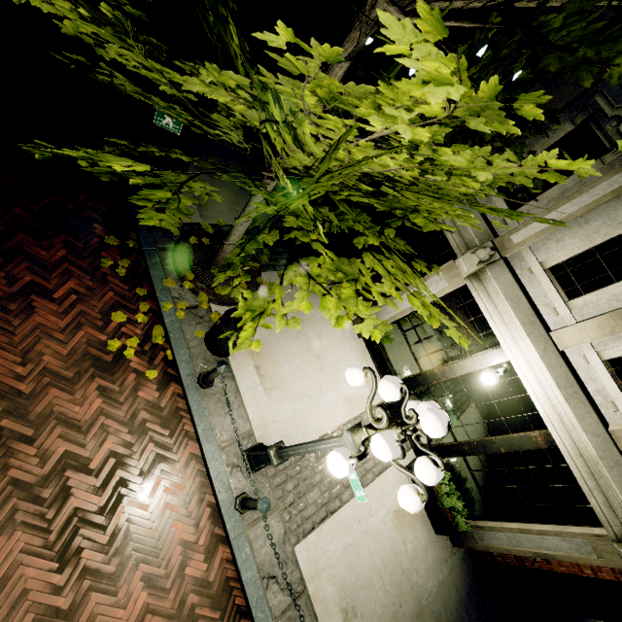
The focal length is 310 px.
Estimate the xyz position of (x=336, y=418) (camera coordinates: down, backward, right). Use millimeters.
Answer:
(2261, -6547, 542)

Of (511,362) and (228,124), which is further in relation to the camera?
(511,362)

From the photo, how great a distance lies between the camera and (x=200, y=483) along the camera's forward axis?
4.75m

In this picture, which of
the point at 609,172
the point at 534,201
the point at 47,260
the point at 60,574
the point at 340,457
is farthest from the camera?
the point at 534,201

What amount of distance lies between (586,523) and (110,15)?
8373 millimetres

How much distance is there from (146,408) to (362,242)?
418 centimetres

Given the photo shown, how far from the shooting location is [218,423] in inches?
202

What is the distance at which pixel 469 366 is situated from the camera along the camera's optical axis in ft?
20.2

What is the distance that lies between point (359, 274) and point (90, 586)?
4783mm

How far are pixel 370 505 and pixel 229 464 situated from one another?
10.0 feet

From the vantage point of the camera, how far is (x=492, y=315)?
18.3 feet

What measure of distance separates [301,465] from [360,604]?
7.79 ft

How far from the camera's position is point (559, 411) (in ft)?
16.4

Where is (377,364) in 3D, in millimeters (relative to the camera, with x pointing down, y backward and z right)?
(1371, -7906, 1692)

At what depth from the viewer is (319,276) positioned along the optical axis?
2.62 m

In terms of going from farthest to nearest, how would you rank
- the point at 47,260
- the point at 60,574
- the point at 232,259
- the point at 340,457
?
the point at 47,260, the point at 60,574, the point at 232,259, the point at 340,457

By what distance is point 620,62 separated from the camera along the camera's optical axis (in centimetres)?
137

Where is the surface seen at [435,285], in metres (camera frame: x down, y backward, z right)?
(-0.53, -6.39, 2.56)

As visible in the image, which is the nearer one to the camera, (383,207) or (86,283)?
(383,207)

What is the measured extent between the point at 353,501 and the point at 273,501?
1.73 meters

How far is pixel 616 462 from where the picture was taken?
455cm

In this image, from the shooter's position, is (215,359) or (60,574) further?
(215,359)

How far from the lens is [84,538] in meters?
3.80
